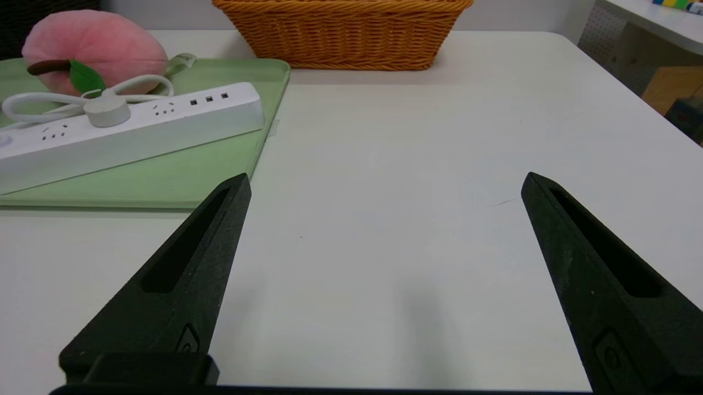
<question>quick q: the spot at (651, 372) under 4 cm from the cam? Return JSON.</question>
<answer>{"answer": false}</answer>
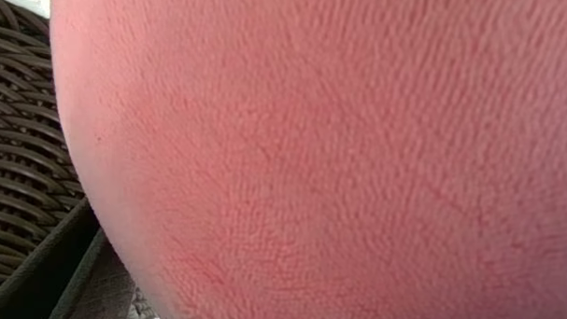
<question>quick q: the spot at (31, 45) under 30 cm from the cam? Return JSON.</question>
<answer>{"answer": true}</answer>
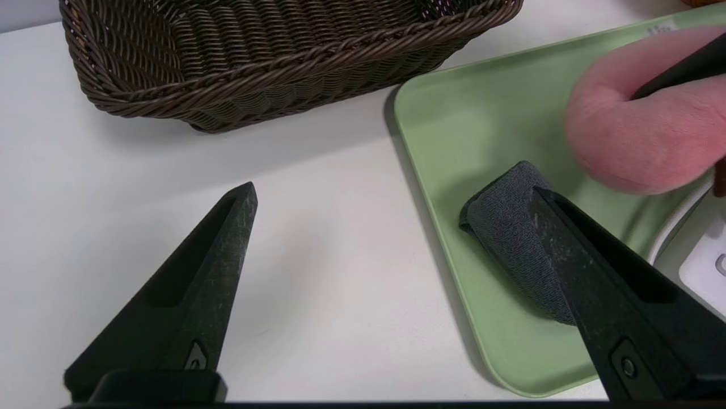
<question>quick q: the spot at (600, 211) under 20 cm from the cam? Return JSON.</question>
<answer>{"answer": false}</answer>
